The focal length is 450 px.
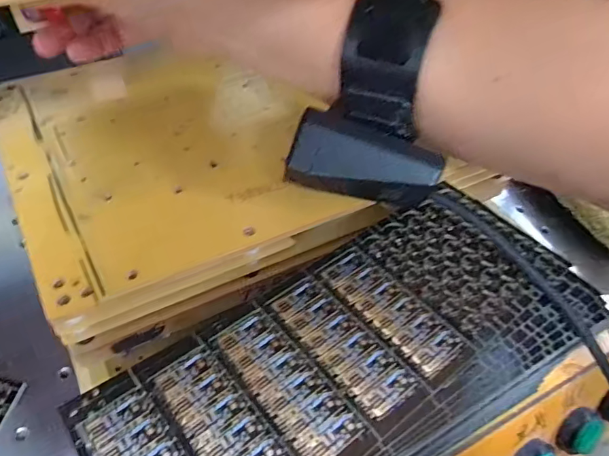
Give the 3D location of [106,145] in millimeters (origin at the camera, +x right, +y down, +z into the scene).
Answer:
(-116, -47, 257)

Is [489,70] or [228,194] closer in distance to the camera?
[489,70]

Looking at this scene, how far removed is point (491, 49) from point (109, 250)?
0.607ft

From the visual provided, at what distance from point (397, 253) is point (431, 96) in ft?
0.237

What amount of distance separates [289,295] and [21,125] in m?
0.195

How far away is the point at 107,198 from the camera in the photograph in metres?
0.228

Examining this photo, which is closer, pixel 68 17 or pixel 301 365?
pixel 301 365

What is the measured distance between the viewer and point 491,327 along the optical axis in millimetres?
204

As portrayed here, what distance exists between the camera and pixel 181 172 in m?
0.249

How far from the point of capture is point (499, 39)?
0.196m

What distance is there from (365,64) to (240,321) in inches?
4.92

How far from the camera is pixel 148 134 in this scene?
268 millimetres

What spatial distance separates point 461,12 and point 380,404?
6.33 inches

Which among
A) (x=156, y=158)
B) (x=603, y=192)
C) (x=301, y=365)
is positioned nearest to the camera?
(x=301, y=365)

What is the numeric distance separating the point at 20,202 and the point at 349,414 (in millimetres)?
193

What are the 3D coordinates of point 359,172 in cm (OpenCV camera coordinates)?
(2.5, -2.5, 21.8)

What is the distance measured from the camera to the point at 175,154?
0.259 m

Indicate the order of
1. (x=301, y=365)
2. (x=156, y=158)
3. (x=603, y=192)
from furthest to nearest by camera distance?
(x=156, y=158)
(x=603, y=192)
(x=301, y=365)

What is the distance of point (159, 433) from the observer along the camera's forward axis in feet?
0.503

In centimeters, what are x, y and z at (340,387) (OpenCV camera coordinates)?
(1.4, 6.4, 17.5)

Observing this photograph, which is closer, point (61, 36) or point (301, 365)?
point (301, 365)

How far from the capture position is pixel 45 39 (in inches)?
10.15

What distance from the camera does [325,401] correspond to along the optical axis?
17.0 centimetres
